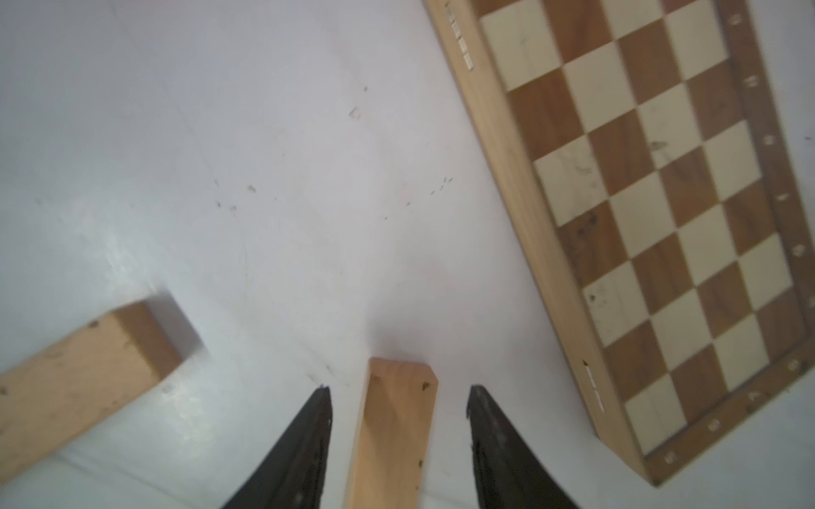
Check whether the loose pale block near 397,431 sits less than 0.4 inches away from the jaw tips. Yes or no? No.
